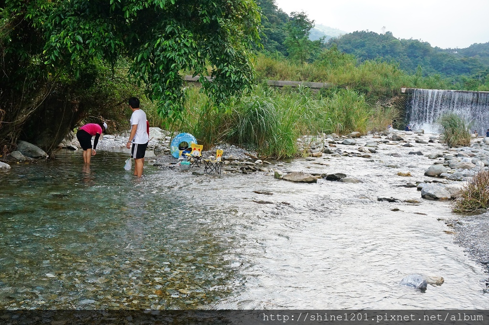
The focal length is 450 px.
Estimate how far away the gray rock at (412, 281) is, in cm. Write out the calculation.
Edges: (401, 280), (426, 286)
Real size: about 21.1 cm
Size in pixels = sqrt((426 - 401)^2 + (286 - 280)^2) = 26 px
Distance from the camera = focal length * real size / size in pixels = 450 * 21.1 / 26 = 365.2 cm
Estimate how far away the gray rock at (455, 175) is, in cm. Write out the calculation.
Edges: (447, 176), (462, 176)
Real size: about 32.4 cm
Size in pixels = 462 - 447 = 15 px
Distance from the camera = focal length * real size / size in pixels = 450 * 32.4 / 15 = 972.0 cm
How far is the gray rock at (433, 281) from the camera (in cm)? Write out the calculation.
Edges: (426, 280), (444, 280)
Real size: about 15.3 cm
Size in pixels = 444 - 426 = 18 px
Distance from the camera = focal length * real size / size in pixels = 450 * 15.3 / 18 = 382.5 cm
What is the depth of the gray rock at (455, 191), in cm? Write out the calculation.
Edges: (444, 188), (463, 188)
Real size: about 31.3 cm
Size in pixels = 463 - 444 = 19 px
Distance from the camera = focal length * real size / size in pixels = 450 * 31.3 / 19 = 741.3 cm
